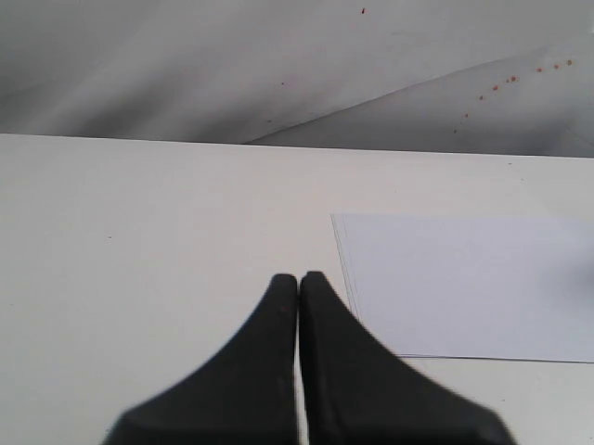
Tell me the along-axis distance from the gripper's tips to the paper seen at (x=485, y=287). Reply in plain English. Ignoring sideways offset, the paper seen at (x=485, y=287) is ahead of the fingertips along the gripper's axis by 28.7 cm.
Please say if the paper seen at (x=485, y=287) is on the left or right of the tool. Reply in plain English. Relative to my fingers, the paper seen at (x=485, y=287) is on my right.
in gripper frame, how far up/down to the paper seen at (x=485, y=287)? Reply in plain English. In the gripper's own frame, the vertical correction needed to align with the paper seen at (x=485, y=287) is 16.2 cm down.
